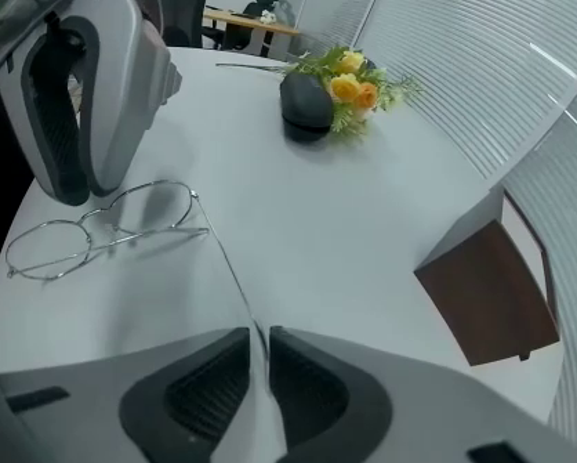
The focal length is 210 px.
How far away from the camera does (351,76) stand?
24.6 cm

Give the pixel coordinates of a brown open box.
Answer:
[489, 284]

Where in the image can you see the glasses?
[232, 274]

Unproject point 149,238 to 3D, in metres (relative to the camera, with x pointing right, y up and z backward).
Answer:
(-0.103, -0.006, -0.135)

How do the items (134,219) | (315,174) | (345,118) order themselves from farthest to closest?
(345,118) → (315,174) → (134,219)

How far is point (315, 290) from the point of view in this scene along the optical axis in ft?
0.526

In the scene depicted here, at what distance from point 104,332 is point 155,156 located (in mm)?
166

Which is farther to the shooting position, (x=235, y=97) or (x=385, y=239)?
(x=235, y=97)

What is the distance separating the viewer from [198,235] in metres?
0.151

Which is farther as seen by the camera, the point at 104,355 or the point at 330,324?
the point at 330,324

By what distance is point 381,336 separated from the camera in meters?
0.157

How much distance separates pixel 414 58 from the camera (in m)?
0.713

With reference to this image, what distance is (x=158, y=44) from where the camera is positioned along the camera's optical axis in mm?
75

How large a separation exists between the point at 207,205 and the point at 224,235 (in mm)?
33

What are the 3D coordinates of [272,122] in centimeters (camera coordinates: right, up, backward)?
(-2.0, 15.7, -28.0)

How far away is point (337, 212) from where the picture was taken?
0.218 m

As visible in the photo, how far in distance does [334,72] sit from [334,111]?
0.099 metres

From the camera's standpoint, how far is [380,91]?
0.290 metres

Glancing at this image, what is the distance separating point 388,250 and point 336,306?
3.70 inches
